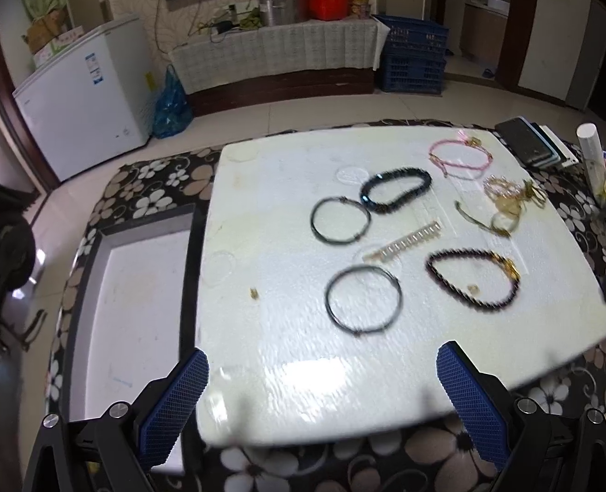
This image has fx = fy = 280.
1. Quick one: the surface at [162, 360] nearer the lens than the small crumb near [254, 293]?
nope
2. Quick one: the white foam board near [278, 186] nearer the lens than the sunken white tray near [133, 315]?
yep
3. Quick one: the pearl clip near [405, 247] nearer the lens than the surface at [152, 135]?
yep
4. Quick one: the surface at [248, 355] nearer the lens than the surface at [333, 173]?
yep
5. Quick one: the surface at [195, 292] nearer the lens than the surface at [147, 198]?
yep
6. The pearl clip near [405, 247] and the sunken white tray near [133, 315]: distance? I need it in cm.
about 29.8 cm
